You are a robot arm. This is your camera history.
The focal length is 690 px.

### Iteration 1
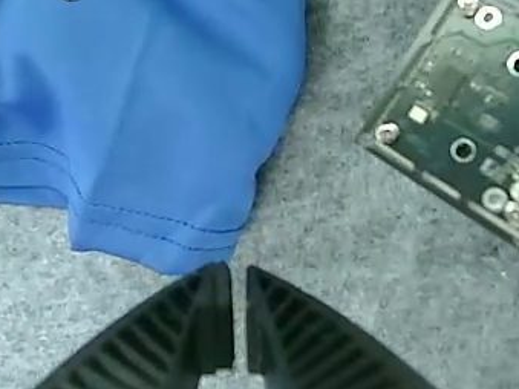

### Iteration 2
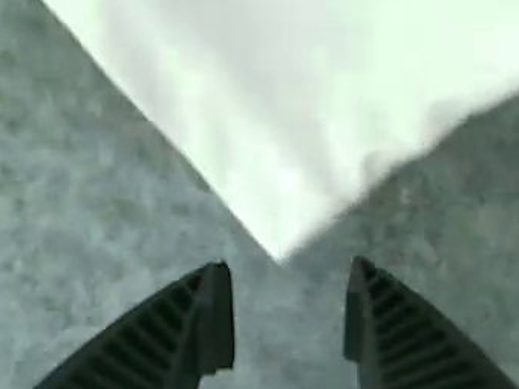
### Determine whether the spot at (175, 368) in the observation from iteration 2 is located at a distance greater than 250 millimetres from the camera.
No

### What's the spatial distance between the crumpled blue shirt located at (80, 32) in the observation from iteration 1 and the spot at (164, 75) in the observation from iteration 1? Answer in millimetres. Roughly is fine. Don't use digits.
Twenty-six millimetres

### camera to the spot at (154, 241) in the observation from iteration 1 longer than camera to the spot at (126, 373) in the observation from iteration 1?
Yes

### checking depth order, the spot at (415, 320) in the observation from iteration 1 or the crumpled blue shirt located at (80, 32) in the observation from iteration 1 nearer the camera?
The crumpled blue shirt located at (80, 32) in the observation from iteration 1

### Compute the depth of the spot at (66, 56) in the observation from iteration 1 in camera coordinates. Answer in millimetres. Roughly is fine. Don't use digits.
One hundred ninety-six millimetres

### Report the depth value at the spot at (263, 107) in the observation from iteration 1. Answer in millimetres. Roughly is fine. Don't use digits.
Two hundred one millimetres

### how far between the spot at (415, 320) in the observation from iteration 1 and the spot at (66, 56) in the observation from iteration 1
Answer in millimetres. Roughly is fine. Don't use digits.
One hundred forty-seven millimetres

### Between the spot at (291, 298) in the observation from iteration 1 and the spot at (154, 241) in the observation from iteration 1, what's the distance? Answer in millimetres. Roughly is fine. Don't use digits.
Ninety-eight millimetres

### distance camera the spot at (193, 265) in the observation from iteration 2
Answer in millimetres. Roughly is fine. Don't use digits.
One hundred fifty-nine millimetres

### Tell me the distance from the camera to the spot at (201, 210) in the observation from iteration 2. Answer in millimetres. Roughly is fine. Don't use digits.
One hundred fifty-three millimetres

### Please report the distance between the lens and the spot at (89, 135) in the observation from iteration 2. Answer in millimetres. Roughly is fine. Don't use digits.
One hundred forty-six millimetres

